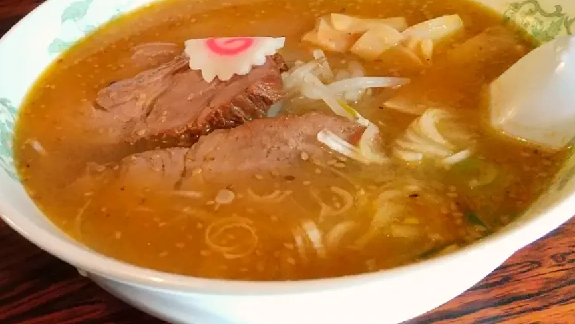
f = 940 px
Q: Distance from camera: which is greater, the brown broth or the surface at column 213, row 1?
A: The surface at column 213, row 1
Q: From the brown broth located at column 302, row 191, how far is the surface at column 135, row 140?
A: 6.4 cm
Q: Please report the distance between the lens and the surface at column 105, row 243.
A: 29.1 cm
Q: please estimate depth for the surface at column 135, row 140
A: 32.5 cm
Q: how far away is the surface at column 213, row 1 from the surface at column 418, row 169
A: 13.8 cm
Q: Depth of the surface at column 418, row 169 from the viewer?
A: 31.1 cm
